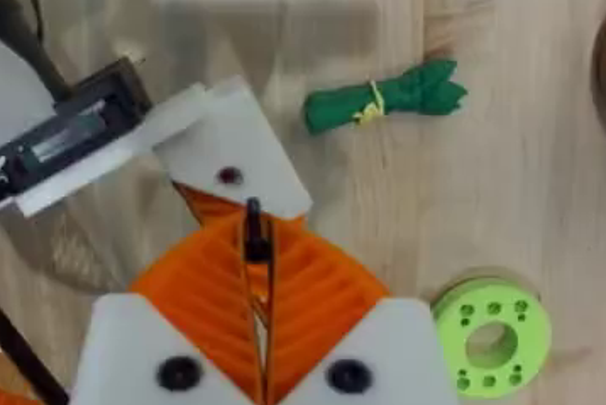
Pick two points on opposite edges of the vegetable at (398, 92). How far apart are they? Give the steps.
Actual size ≈ 9.6 cm
Edges: (302, 109), (459, 83)
Size in pixels = sqrt((459 - 302)^2 + (109 - 83)^2) = 159 px
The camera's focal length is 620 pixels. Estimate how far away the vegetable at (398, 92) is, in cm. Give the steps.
Depth = focal length * actual size / size in pixels = 620 * 9.6 / 159 = 37.4 cm
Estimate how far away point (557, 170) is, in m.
0.42
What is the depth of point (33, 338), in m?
0.43
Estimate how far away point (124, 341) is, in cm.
14.9
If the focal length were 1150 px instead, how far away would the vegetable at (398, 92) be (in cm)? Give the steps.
Depth = focal length * actual size / size in pixels = 1150 * 9.6 / 159 = 69.4 cm
